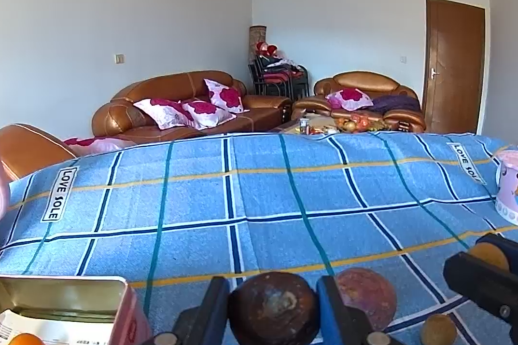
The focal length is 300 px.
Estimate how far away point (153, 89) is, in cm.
237.6
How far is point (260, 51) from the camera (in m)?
3.679
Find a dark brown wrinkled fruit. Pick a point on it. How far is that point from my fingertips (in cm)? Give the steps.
Where the fingertips would meet: at (271, 286), depth ~ 13.1 cm
Dark brown wrinkled fruit: at (273, 312), depth ~ 10.6 cm
Ahead = object depth - fingertip depth = 10.6 - 13.1 = -2.5 cm
Right of the fingertips ~ 0.1 cm
Down from the fingertips ~ 0.4 cm
Distance = sqrt(ahead**2 + right**2 + down**2) = sqrt((-2.5)**2 + 0.1**2 + 0.4**2) = 2.5 cm
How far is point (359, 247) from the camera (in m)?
0.275
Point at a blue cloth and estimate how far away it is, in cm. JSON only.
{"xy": [163, 216], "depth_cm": 30.9}
